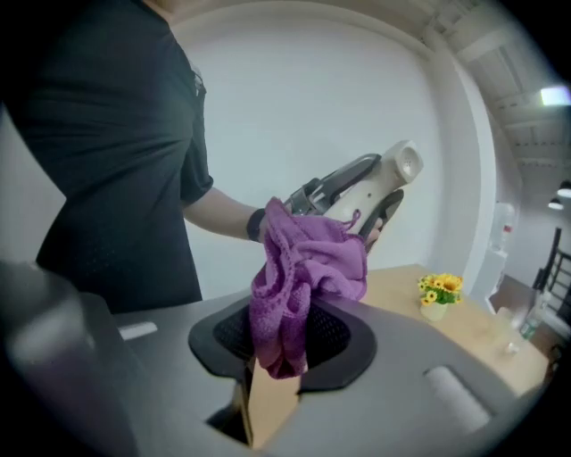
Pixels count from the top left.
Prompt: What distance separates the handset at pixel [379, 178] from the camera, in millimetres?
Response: About 145 mm

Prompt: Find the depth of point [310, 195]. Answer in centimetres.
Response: About 19.9 cm

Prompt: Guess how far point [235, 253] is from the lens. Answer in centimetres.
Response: About 71.7 cm

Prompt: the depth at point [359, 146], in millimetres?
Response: About 603 mm

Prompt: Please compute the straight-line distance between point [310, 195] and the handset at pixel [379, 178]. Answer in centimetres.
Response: About 9.9 cm

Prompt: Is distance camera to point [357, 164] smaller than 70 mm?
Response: No

